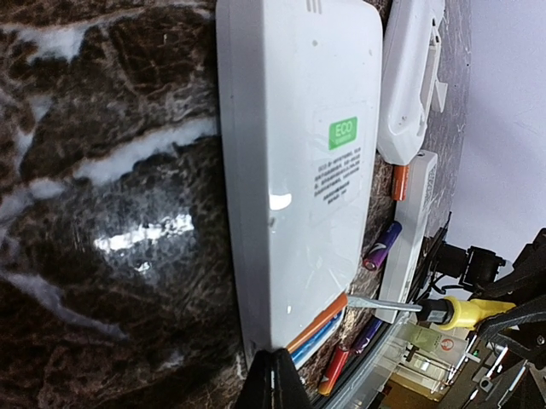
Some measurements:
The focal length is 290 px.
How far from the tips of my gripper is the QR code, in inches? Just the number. 6.3
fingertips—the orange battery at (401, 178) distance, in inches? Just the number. 5.2
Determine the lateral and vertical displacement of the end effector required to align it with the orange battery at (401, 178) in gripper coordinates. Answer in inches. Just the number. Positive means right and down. [3.2, -1.4]
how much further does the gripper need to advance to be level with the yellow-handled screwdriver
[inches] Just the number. 1.2
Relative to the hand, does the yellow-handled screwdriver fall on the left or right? right
